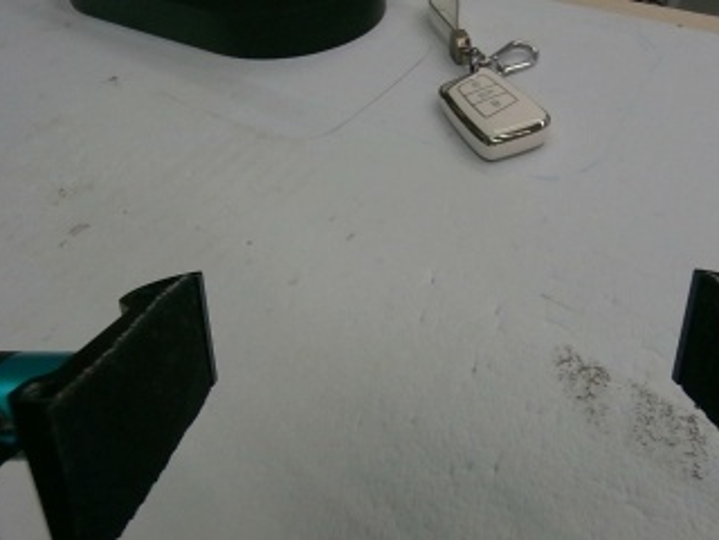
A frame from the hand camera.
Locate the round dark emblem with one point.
Round dark emblem not visible.
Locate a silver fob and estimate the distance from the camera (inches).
(x=493, y=109), 9.5 inches
